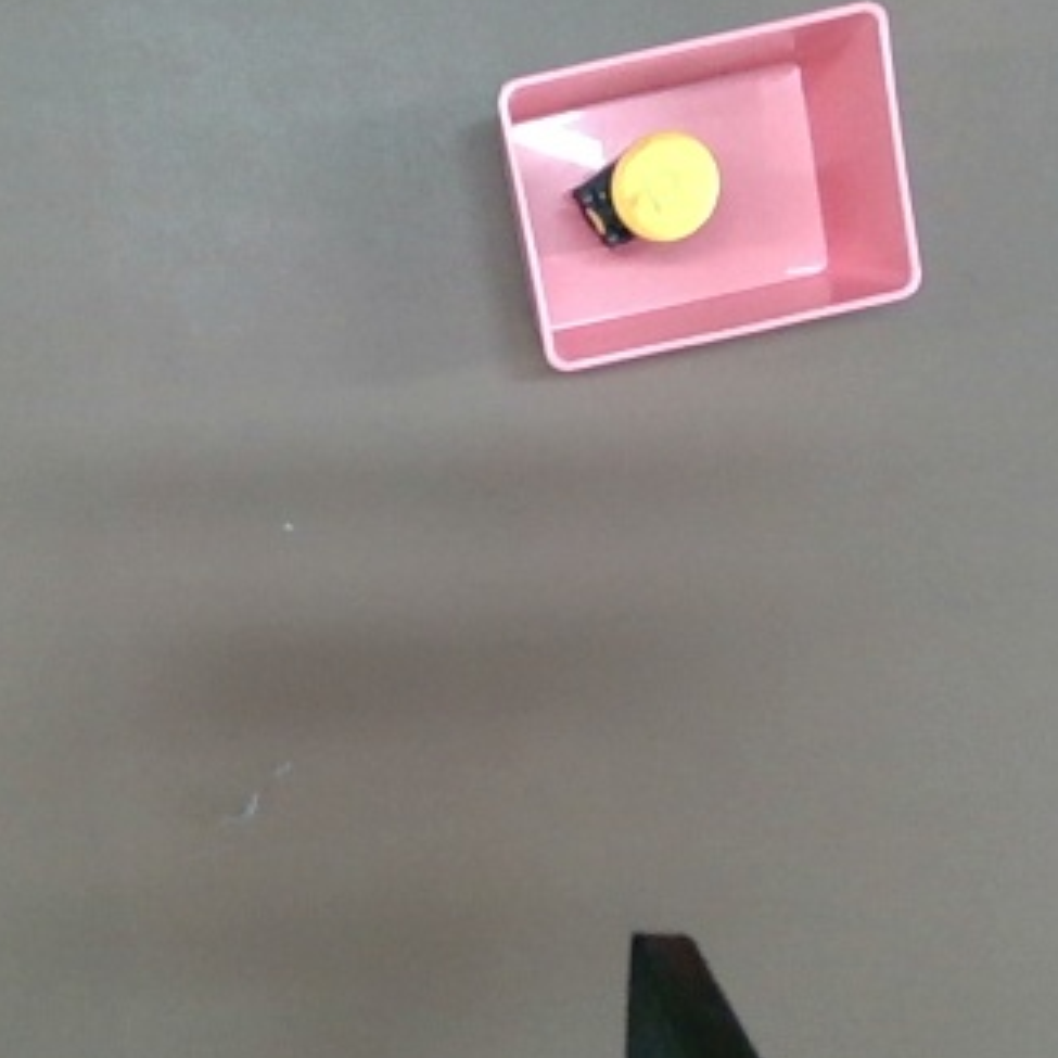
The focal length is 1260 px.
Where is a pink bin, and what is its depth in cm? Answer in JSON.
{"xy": [812, 232], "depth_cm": 53.5}
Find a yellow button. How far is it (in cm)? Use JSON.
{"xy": [665, 177], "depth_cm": 45.3}
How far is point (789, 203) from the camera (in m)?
0.533
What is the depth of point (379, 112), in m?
0.527
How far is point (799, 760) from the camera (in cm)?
58.1
